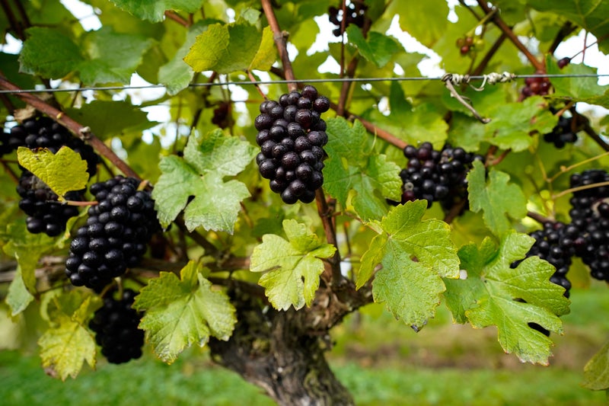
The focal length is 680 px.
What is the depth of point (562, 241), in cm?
77.5
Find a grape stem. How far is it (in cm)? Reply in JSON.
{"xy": [329, 236], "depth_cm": 71.6}
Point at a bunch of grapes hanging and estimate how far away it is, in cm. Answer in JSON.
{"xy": [292, 143], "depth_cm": 61.8}
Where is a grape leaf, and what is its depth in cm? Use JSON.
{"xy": [92, 59], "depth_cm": 82.2}
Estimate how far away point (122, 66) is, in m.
0.81
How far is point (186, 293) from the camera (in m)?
0.75
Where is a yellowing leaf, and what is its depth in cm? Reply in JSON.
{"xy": [183, 311], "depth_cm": 73.4}
